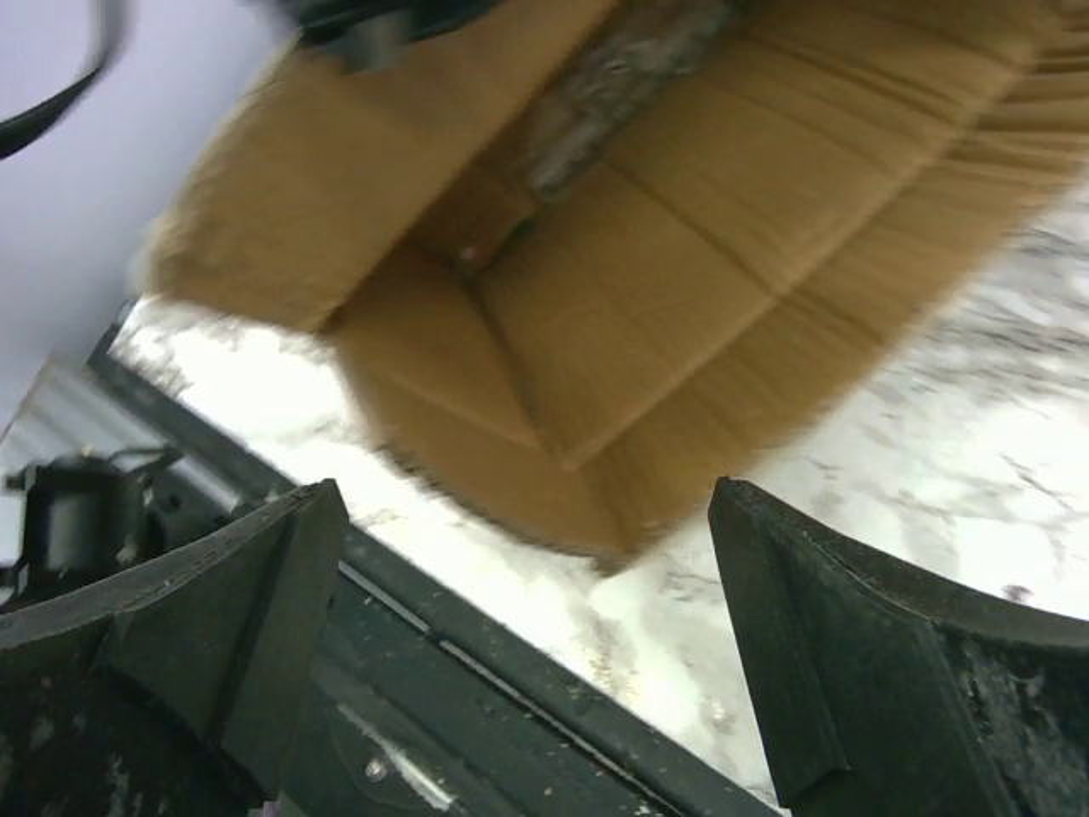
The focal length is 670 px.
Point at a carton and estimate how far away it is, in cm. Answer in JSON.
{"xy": [596, 245], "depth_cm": 36.1}
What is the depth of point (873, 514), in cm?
32.4
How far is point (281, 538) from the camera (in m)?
0.120
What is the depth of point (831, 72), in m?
0.310
